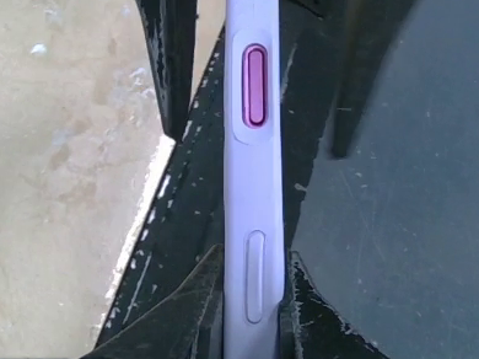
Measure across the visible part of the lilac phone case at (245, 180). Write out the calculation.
True size ≈ 1.2 cm
Opposite edges: (225, 180), (280, 180)
Size in pixels = 280 − 225 = 55 px
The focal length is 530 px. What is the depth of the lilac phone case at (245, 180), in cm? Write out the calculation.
Distance from the camera = focal length × true size / size in pixels = 530 × 1.2 / 55 = 11.6 cm
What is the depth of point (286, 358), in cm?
8.6
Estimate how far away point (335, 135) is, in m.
0.157
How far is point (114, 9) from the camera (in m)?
0.380
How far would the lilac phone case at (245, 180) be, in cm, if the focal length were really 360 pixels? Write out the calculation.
Distance from the camera = focal length × true size / size in pixels = 360 × 1.2 / 55 = 7.9 cm
